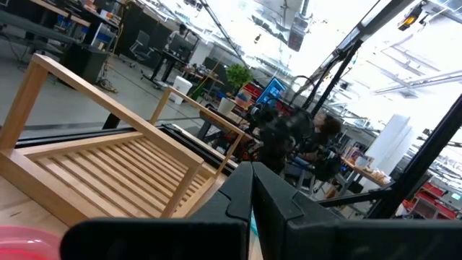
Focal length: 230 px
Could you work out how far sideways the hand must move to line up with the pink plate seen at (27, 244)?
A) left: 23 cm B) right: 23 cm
A
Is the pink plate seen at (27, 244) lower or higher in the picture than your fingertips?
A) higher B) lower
B
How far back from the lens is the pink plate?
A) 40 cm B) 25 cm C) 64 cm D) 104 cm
B
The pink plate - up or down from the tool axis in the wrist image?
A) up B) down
B
